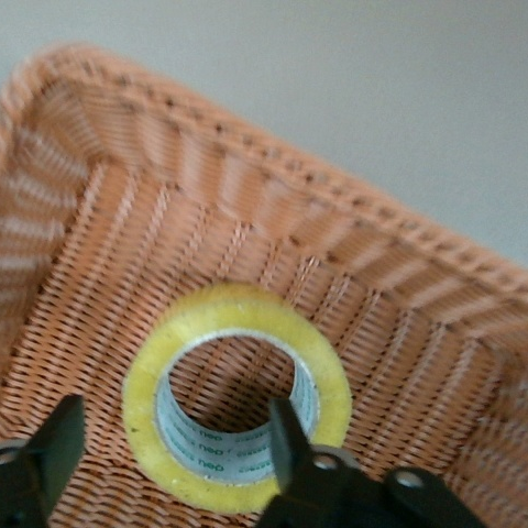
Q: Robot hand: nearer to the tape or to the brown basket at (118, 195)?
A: the tape
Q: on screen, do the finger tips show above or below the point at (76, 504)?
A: above
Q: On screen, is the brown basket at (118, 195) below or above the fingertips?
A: above
